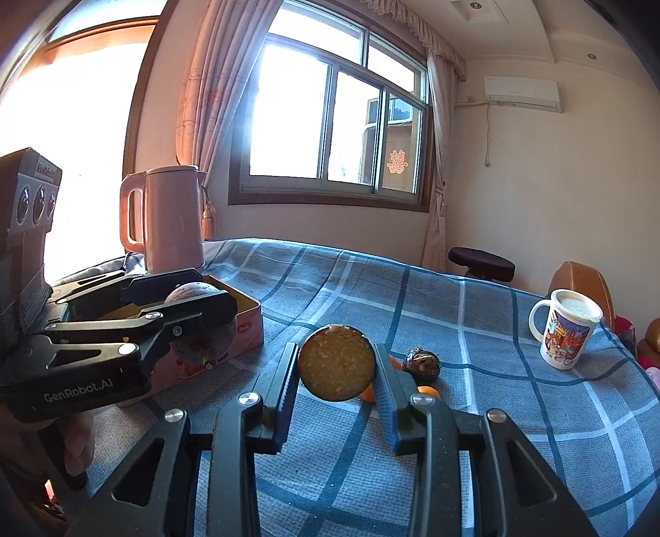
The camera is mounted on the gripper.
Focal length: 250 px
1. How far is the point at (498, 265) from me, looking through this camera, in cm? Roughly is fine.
165 centimetres.
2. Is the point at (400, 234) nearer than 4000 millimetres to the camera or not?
Yes.
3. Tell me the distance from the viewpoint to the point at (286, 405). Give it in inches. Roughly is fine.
3 inches.
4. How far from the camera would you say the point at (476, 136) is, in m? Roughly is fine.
1.92 metres.
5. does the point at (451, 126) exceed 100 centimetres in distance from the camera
Yes.
